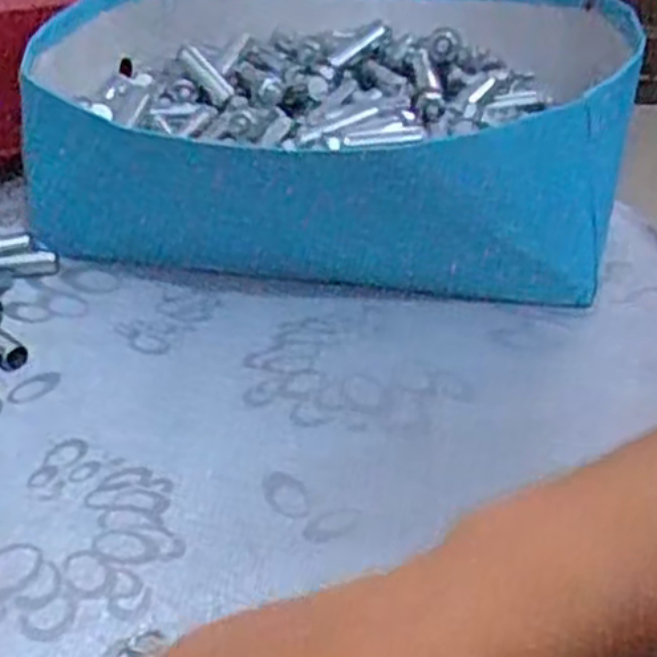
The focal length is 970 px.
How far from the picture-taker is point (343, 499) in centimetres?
34.8

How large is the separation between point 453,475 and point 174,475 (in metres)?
0.102

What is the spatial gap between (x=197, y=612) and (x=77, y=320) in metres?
0.183

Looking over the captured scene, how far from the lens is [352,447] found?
372 millimetres

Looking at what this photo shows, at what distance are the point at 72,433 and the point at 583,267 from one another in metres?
0.238

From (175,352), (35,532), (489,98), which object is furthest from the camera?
(489,98)

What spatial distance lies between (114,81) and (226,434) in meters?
0.262

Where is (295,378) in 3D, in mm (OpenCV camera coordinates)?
(-14, 21, 406)

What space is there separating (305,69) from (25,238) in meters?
0.169

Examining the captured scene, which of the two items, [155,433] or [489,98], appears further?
[489,98]

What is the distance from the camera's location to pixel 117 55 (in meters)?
0.576

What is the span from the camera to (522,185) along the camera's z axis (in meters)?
0.430

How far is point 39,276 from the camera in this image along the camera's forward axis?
480 mm

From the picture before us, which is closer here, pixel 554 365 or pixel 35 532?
pixel 35 532

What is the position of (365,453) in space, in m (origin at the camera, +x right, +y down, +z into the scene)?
(0.014, 0.047, 0.369)

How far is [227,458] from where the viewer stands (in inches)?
14.55

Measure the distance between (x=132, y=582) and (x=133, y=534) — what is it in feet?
0.072

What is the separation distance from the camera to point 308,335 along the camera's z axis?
434 mm

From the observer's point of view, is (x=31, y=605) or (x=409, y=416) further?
(x=409, y=416)

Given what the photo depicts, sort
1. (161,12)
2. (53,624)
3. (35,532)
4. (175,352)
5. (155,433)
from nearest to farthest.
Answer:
(53,624)
(35,532)
(155,433)
(175,352)
(161,12)

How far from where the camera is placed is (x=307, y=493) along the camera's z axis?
13.85 inches

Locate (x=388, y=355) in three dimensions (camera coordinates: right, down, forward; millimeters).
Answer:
(26, 11, 419)

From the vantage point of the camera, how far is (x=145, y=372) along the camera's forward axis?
1.363 feet
